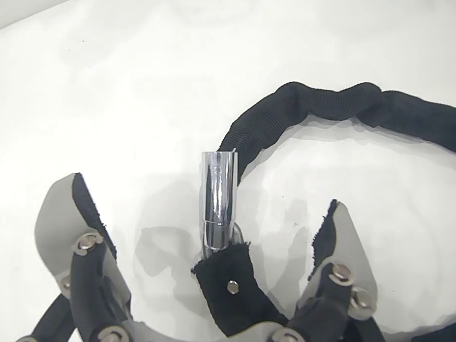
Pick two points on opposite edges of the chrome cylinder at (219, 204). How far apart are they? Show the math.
Real size ≈ 4.9 cm
Edges: (216, 151), (222, 249)
Size in the image = √((222 − 216)² + (249 − 151)²) = 98 px
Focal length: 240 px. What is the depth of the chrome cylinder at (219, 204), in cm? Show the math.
Distance from the camera = focal length × real size / size in the image = 240 × 4.9 / 98 = 12.0 cm
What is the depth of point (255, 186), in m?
0.152
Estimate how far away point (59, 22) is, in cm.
22.6
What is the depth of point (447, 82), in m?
0.152
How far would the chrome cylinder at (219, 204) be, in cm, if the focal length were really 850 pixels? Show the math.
Distance from the camera = focal length × real size / size in the image = 850 × 4.9 / 98 = 42.5 cm
